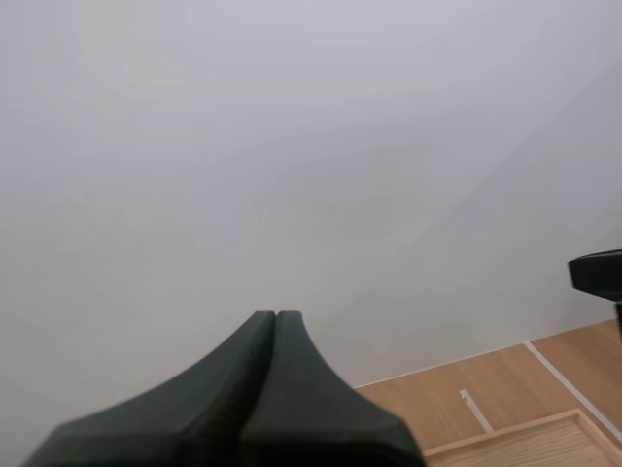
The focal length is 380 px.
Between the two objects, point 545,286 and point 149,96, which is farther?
point 545,286

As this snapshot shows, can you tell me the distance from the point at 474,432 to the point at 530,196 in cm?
36.2

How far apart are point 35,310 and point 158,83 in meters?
0.332

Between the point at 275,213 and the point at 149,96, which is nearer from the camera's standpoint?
the point at 149,96

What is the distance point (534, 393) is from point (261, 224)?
51.7 cm

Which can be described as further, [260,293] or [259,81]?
[260,293]

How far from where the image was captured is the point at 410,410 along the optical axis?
0.611m

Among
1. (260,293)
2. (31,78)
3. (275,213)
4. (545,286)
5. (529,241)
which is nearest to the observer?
(31,78)

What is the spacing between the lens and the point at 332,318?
580 mm

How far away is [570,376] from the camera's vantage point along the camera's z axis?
625 millimetres

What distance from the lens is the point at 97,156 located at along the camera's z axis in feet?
1.338

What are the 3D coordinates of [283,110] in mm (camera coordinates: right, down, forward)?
(-39, -137, 425)

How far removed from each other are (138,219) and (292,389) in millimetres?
436

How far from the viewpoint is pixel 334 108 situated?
0.435 meters

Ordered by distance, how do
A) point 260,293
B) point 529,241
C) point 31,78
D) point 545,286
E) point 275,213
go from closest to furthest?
point 31,78 → point 275,213 → point 260,293 → point 529,241 → point 545,286

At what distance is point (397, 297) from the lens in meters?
0.587

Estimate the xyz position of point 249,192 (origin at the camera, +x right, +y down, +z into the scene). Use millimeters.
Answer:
(-84, -49, 462)

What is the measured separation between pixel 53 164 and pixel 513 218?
1.976 ft

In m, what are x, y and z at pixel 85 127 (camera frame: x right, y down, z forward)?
(-0.244, -0.110, 0.393)

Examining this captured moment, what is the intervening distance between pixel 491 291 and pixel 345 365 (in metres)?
0.271

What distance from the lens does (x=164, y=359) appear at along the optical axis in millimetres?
551

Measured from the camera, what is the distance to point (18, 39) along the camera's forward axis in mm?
348

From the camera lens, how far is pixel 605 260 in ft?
0.820
